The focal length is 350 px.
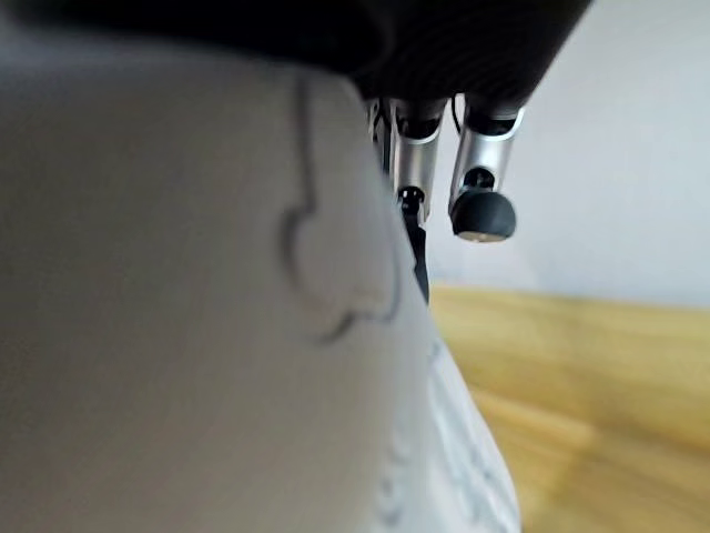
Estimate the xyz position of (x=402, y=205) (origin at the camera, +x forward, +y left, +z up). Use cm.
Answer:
(11.1, -2.1, 2.5)

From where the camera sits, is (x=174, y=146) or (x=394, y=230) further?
(x=394, y=230)

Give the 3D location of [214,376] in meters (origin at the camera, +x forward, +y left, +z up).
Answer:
(0.049, 0.017, -0.013)

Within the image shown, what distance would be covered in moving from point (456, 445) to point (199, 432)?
64 mm

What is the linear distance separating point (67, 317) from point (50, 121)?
0.084ft

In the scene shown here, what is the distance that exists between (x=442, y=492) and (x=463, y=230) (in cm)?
8.1

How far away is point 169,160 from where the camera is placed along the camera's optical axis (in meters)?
0.048

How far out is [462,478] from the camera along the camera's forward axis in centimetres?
8.5

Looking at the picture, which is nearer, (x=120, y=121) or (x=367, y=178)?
(x=120, y=121)

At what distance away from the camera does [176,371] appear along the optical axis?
46mm

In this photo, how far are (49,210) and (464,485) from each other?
9.6cm

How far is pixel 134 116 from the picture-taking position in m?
0.046

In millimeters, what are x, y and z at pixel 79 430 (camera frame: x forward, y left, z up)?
(40, 29, -16)

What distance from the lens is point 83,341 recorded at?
4.1 cm

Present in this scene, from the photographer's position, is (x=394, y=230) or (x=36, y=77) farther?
(x=394, y=230)

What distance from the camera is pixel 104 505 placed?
39mm

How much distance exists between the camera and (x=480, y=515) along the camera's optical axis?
9.0 centimetres

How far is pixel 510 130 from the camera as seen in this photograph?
101 millimetres

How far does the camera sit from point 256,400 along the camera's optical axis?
0.168 feet

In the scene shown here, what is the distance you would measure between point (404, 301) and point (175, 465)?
5.6cm

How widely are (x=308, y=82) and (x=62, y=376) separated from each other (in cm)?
5.3
